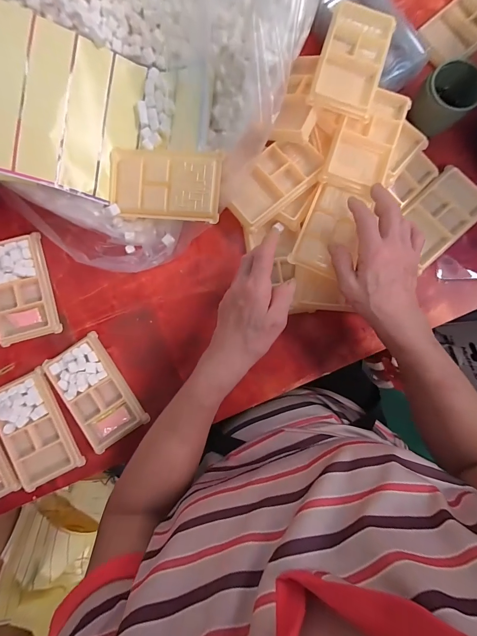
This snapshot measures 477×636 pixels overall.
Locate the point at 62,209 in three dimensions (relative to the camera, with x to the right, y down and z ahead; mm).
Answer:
(-215, -133, 373)

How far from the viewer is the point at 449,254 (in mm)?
429

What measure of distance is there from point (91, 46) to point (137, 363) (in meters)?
0.378

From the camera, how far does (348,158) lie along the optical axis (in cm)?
38.0

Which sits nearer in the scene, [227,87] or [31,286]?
[227,87]

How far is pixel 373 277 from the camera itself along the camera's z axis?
0.310m

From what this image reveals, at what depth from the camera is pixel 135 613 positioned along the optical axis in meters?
0.198

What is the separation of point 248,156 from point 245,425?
0.351 meters

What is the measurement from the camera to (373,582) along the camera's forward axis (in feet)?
0.606

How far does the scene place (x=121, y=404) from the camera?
39.8 cm

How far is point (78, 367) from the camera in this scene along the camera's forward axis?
0.390 metres

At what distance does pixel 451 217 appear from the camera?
406mm

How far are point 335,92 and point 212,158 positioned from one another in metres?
0.177

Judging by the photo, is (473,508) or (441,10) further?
(441,10)

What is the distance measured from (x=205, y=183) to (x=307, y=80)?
0.202 m

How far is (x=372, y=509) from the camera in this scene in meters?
0.219

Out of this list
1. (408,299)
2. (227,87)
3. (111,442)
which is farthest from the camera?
(111,442)

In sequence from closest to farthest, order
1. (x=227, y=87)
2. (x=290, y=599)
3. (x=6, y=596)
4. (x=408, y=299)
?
(x=290, y=599)
(x=408, y=299)
(x=227, y=87)
(x=6, y=596)

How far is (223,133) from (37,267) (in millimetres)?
295

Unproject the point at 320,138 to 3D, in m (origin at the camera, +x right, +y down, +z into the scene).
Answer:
(0.110, -0.240, 0.409)

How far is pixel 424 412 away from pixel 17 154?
52.8 cm

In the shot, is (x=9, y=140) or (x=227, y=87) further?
(x=227, y=87)

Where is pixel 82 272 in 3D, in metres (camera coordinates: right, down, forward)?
(-0.213, -0.062, 0.417)
